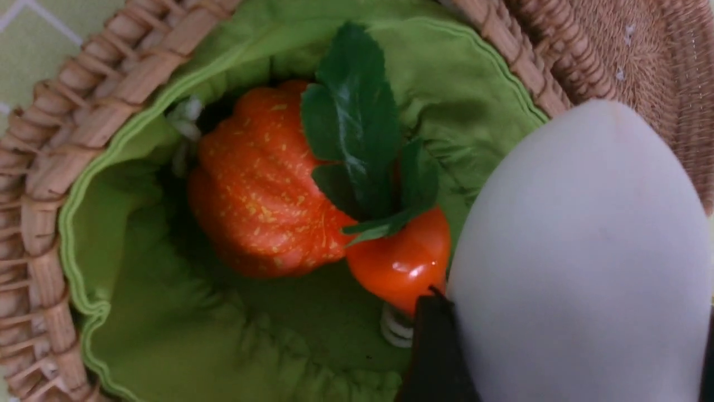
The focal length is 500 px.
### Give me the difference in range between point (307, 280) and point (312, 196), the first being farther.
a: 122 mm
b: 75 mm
b: 75 mm

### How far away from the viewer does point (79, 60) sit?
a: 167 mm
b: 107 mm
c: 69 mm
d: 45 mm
b: 107 mm

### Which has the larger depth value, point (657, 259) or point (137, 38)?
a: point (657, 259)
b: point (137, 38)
b: point (137, 38)

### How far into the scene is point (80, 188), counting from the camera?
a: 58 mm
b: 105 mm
b: 105 mm

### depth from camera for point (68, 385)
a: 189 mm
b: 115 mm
b: 115 mm

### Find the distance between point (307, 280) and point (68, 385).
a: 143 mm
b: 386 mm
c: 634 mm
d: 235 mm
a: 143 mm

